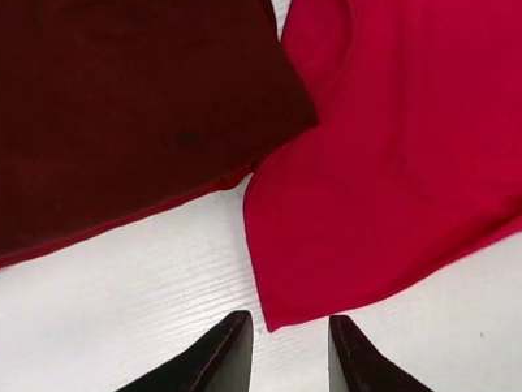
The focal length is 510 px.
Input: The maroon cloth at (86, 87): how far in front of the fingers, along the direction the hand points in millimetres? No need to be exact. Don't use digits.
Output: One hundred five millimetres.
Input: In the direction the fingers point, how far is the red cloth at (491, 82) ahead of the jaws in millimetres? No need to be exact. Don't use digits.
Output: One hundred sixty-three millimetres.
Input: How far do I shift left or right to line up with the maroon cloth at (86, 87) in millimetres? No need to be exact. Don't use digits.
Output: Left: eighty-six millimetres.
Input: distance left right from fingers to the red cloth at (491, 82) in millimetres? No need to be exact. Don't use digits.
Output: Right: one hundred one millimetres.
